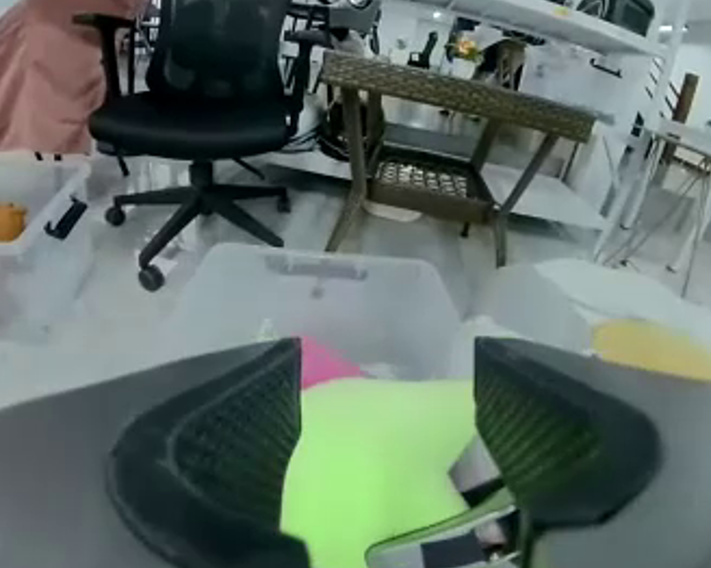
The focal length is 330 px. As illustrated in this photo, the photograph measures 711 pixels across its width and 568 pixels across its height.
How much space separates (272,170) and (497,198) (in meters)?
1.17

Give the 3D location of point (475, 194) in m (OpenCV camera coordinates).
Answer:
(0.389, -0.278, 0.982)

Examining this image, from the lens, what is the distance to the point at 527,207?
1.39 m

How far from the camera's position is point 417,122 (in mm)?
1810

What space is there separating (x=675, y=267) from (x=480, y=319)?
5.389ft

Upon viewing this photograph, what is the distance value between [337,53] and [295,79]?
1.245ft

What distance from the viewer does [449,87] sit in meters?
0.55

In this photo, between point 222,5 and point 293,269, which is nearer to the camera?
point 293,269

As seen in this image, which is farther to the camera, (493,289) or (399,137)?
(399,137)

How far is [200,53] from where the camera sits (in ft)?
2.92

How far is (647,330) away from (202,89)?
4.636 ft

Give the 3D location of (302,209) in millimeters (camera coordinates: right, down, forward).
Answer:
(-236, -318, 1405)

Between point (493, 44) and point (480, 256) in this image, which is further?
point (493, 44)

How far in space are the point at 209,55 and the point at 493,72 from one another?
7.175 feet

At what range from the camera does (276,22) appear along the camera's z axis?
2.925 feet

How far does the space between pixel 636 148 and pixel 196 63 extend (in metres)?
1.87

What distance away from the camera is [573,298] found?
770mm

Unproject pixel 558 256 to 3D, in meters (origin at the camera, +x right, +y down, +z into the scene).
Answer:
(0.942, -0.082, 1.380)

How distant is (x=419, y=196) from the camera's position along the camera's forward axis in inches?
32.98

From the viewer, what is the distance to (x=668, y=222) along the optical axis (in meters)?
1.92

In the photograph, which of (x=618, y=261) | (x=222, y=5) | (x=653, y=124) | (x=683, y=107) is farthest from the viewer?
(x=683, y=107)

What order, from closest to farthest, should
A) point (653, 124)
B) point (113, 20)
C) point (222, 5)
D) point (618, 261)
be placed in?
point (113, 20) → point (222, 5) → point (653, 124) → point (618, 261)

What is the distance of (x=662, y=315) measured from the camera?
2.347ft
